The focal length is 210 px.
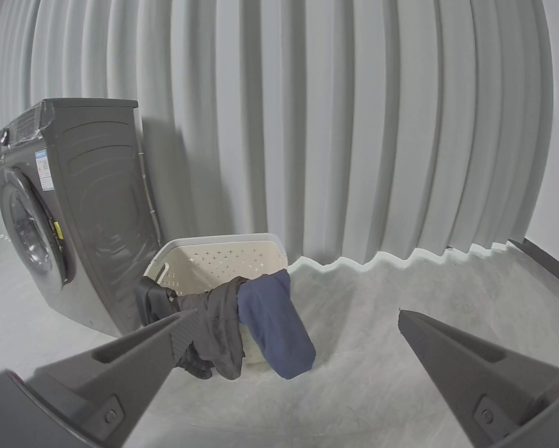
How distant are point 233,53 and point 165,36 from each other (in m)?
0.380

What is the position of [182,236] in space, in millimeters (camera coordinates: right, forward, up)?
(-518, 1098, -71)

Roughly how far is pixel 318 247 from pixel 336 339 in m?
0.455

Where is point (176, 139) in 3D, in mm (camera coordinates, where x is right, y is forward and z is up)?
(-493, 913, 392)

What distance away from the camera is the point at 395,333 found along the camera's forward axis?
684mm

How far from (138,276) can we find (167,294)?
432 mm

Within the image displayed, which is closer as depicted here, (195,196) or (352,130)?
(352,130)

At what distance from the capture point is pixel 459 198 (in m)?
0.858

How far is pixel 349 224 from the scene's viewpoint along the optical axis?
3.358ft

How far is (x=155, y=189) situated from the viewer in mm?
932

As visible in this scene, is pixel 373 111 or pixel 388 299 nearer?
pixel 373 111

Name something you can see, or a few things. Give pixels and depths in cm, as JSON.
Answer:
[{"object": "clothes", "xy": [217, 326], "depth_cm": 46.0}, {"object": "basket", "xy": [217, 260], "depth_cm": 73.1}]

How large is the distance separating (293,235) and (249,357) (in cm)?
57.0

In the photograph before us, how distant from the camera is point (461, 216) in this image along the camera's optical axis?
37.14 inches

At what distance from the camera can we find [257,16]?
2.100 feet

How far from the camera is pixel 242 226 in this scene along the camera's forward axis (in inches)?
40.11

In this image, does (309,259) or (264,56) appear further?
(309,259)

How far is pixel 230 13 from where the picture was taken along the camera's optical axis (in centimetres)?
61.6
